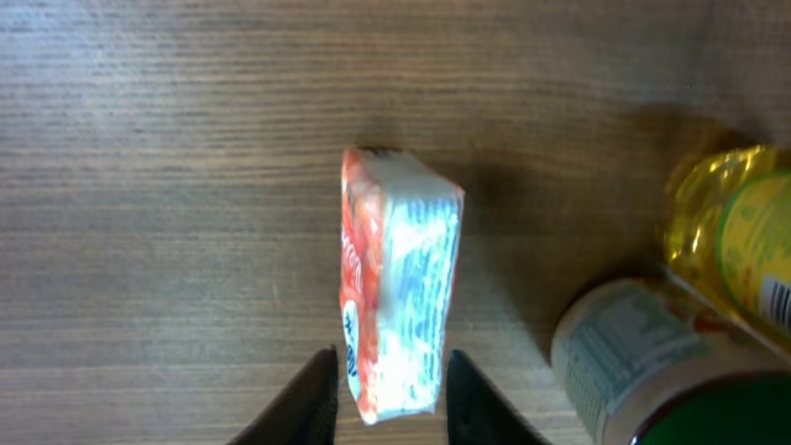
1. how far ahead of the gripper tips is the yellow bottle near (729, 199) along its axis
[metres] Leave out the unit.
0.051
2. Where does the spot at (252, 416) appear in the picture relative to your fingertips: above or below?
Below
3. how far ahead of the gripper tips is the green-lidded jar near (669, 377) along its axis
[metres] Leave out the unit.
0.019
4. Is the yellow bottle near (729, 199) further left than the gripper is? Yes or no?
No
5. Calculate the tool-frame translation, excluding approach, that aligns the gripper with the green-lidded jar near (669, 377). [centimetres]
right 8.5; down 2.2
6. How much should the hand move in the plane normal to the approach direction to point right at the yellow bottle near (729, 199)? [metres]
right 0.111; up 0.024
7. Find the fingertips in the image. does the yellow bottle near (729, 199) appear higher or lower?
Higher
